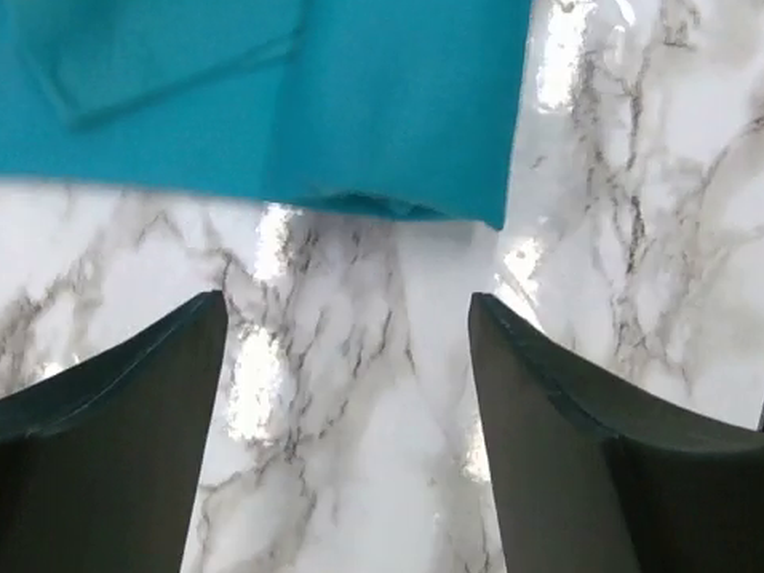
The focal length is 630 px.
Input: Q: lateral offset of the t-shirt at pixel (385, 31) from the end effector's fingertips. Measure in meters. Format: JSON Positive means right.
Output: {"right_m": 0.011}
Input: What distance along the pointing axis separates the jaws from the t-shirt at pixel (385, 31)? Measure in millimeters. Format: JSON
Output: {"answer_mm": 108}
